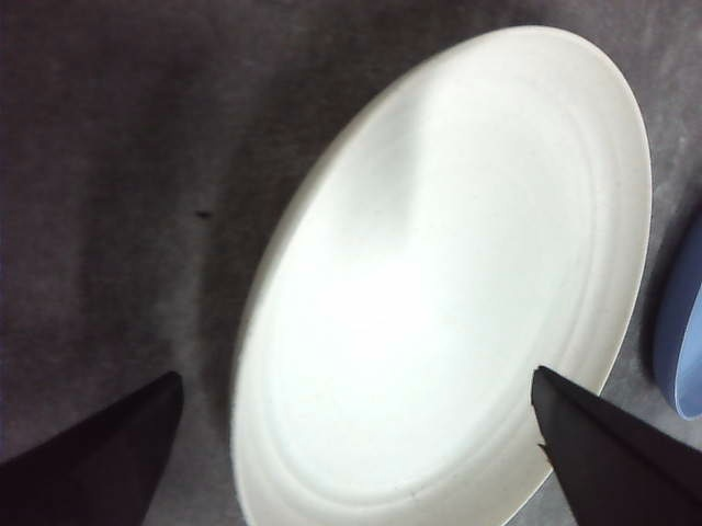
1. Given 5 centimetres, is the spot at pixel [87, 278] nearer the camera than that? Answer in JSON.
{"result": false}
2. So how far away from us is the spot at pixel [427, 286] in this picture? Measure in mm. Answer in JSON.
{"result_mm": 188}
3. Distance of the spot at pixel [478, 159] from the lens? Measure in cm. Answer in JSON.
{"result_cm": 18}
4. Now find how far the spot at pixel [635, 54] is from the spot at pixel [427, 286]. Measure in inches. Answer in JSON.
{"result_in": 6}
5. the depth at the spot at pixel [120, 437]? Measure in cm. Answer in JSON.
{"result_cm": 10}
